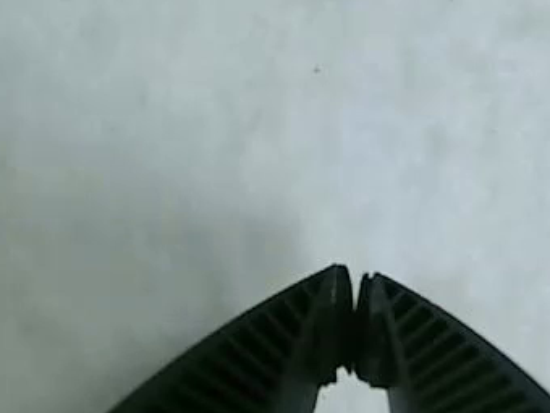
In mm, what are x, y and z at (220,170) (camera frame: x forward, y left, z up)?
(167, 12, 8)

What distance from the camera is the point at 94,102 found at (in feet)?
0.54

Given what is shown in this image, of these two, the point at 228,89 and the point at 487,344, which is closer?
the point at 487,344

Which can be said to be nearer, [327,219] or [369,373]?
[369,373]

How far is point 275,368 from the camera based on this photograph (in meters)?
0.11

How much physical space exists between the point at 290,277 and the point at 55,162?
56 millimetres

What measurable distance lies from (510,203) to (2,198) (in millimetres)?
115

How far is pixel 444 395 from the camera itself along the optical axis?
0.10m

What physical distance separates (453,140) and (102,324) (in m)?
0.09

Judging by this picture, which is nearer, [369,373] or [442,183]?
[369,373]

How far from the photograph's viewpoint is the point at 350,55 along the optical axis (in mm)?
173

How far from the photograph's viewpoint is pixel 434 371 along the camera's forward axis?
101mm

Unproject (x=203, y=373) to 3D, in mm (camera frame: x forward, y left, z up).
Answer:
(104, 10, -23)

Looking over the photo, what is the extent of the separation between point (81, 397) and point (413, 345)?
0.08 meters

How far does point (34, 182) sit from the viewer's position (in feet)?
0.52

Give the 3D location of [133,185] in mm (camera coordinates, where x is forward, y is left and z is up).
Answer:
(163, 30, 5)

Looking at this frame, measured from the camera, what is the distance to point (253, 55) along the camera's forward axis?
0.557ft

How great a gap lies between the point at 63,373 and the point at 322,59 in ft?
0.29

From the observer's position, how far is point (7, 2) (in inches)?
6.35

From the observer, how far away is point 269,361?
4.32 inches

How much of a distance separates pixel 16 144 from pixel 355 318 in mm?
80
